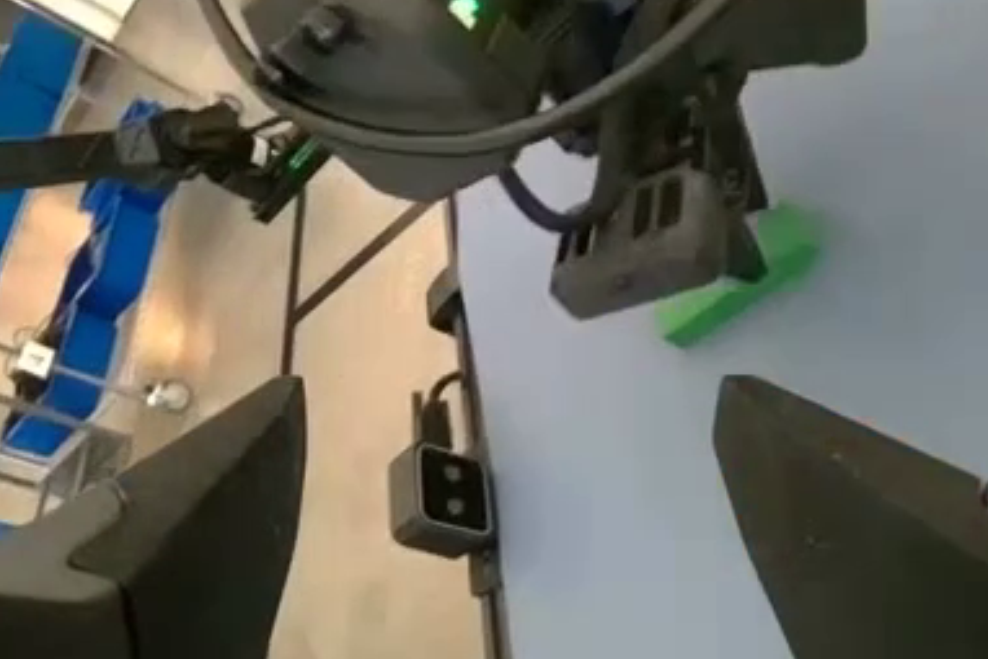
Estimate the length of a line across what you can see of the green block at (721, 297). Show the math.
True span ≈ 7.7 cm
Opposite edges: (671, 342), (810, 218)
Span in the image = sqrt((810 - 671)^2 + (342 - 218)^2) = 186 px
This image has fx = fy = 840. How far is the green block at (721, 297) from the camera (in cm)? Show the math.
Distance from the camera = focal length * true span / span in the image = 840 * 7.7 / 186 = 34.8 cm
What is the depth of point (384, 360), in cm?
213.7
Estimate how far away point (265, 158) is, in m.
0.821
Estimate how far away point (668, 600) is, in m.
0.329
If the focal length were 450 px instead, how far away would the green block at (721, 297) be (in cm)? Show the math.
Distance from the camera = focal length * true span / span in the image = 450 * 7.7 / 186 = 18.6 cm
